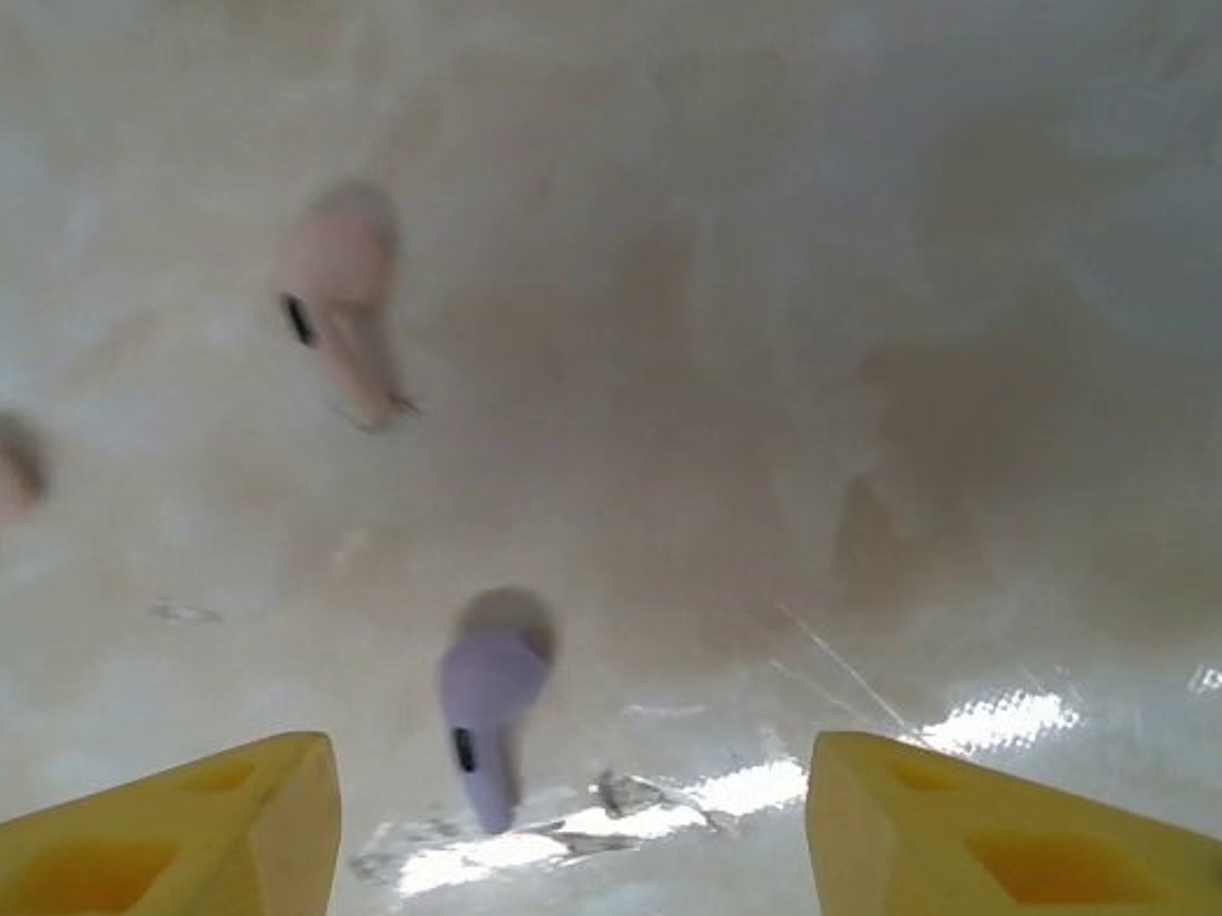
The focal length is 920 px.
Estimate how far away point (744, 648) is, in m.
0.14
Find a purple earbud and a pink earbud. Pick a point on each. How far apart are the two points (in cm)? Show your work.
Purple earbud: pixel (491, 676), depth: about 13.7 cm
Pink earbud: pixel (337, 258), depth: about 13.6 cm
Difference across the image: about 6.6 cm
Depth difference = 13.7 - 13.6 = 0.1 cm
Distance = sqrt(difference across the image^2 + depth difference^2) = sqrt(6.6^2 + 0.1^2) = 6.6 cm
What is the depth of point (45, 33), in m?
0.15
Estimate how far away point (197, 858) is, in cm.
6.6
